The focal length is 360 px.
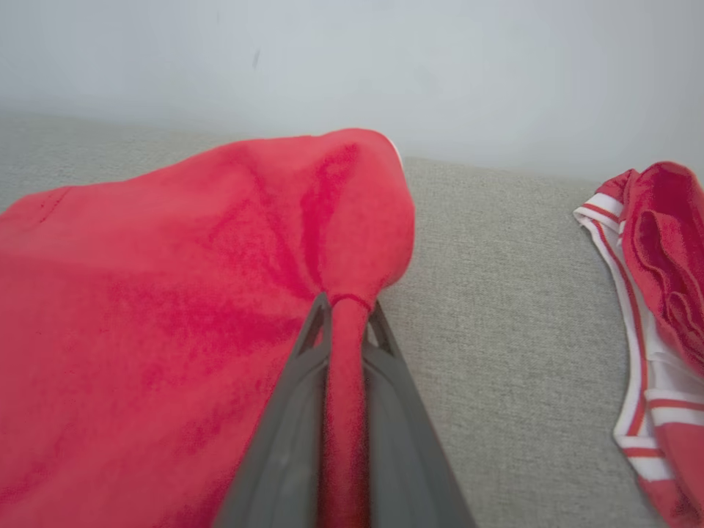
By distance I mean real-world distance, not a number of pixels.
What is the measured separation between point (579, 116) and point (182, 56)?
0.405 metres

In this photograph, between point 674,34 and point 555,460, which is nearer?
point 555,460

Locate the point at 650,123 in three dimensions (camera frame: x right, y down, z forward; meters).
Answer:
(0.293, -0.138, 0.347)

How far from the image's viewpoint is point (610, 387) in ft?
0.484

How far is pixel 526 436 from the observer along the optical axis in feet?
0.437

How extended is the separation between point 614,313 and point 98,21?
0.509 metres

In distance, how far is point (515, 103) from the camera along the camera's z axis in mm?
359

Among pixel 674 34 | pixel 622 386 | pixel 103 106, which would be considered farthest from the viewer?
pixel 103 106

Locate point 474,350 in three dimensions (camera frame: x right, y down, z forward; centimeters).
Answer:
(5.5, 3.9, 15.8)

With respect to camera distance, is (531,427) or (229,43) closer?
(531,427)

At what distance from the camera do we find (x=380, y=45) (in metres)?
0.345

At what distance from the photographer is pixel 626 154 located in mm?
372

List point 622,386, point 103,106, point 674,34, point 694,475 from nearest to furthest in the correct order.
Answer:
point 694,475
point 622,386
point 674,34
point 103,106

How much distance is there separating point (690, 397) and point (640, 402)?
0.017m

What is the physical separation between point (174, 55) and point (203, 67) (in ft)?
0.101

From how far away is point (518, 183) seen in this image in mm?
258

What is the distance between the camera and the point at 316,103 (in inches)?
15.47

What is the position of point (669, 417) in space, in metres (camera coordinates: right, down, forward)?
(0.122, 0.059, 0.127)

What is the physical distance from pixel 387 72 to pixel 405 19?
4.6cm

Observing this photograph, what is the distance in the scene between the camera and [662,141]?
0.355 metres

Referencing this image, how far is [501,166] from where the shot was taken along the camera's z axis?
0.405 m

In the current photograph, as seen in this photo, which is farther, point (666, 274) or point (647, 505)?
point (666, 274)

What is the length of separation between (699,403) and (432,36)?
1.100 ft
